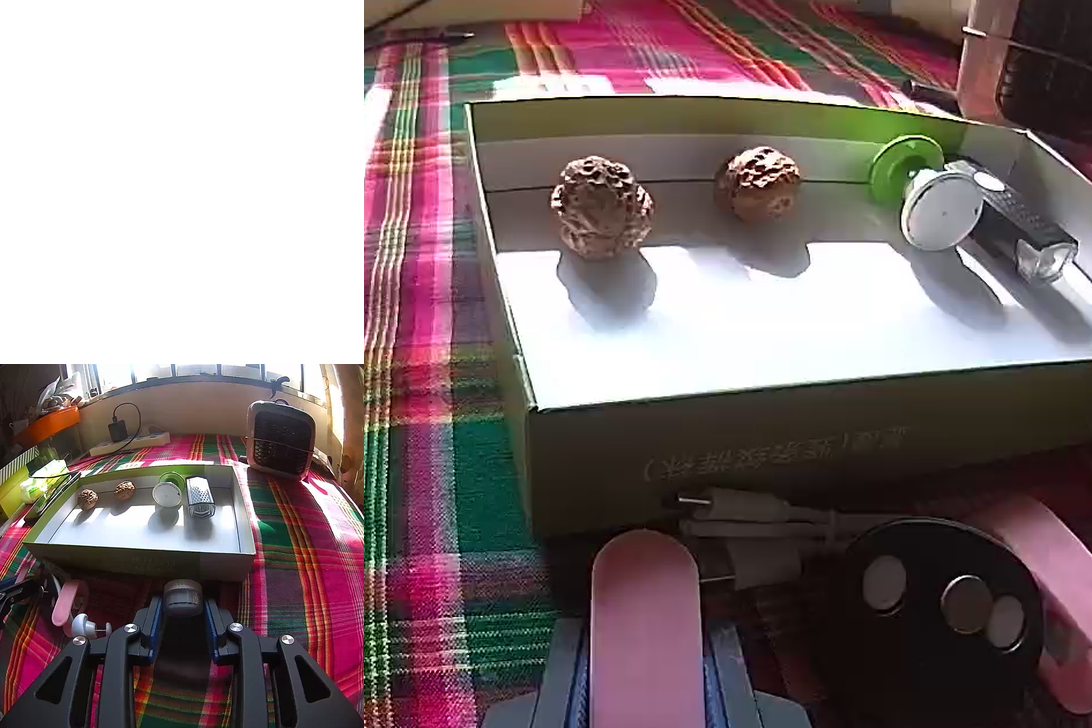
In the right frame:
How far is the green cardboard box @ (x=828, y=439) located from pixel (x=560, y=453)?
About 55 millimeters, straight-line.
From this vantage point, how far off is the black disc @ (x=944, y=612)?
Roughly 116 millimeters.
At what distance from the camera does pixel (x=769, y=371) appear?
Looks like 187 millimeters.
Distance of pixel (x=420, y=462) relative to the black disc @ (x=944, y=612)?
Roughly 114 millimeters in a straight line.
